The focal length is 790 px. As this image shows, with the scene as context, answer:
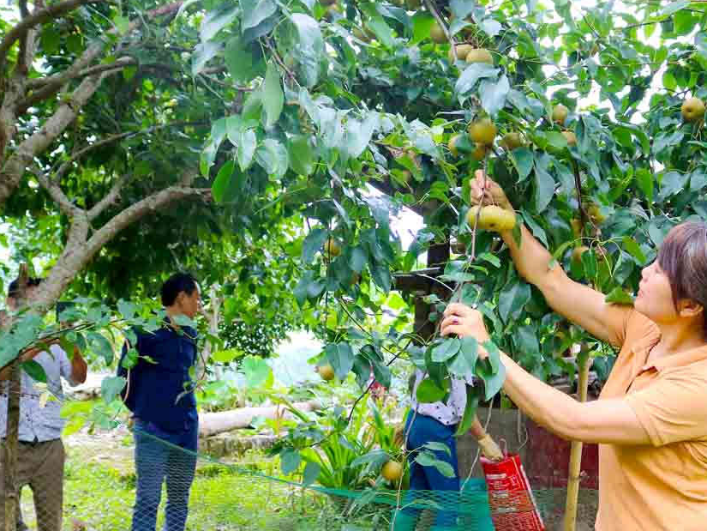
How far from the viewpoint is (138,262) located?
3893mm

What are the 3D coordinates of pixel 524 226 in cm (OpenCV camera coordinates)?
(39, -9, 178)

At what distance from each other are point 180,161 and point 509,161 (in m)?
1.97

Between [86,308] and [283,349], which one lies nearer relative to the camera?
[86,308]

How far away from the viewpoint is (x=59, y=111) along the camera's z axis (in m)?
2.89

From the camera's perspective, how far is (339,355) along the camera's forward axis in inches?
62.3

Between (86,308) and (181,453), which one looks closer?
(86,308)

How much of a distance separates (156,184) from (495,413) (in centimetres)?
255

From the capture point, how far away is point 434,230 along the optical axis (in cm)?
207

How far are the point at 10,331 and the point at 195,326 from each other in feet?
1.90

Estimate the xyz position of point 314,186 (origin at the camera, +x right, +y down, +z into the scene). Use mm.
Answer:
(-88, -181, 1839)

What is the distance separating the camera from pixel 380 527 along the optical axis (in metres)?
3.47

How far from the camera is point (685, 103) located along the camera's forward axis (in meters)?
2.12

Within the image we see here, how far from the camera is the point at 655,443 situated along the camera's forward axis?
56.8 inches

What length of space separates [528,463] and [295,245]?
208 cm

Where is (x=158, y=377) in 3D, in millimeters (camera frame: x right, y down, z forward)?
(-876, 503, 3590)

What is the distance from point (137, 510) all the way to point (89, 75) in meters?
1.85

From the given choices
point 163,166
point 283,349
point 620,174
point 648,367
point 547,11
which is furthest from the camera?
point 283,349

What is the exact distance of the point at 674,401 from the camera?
1.44m

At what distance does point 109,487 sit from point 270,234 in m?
2.61

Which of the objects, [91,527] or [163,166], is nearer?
[163,166]

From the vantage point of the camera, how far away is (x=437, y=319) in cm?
193

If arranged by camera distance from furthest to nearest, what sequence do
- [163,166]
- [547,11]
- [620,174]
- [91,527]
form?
[91,527] > [163,166] > [547,11] > [620,174]
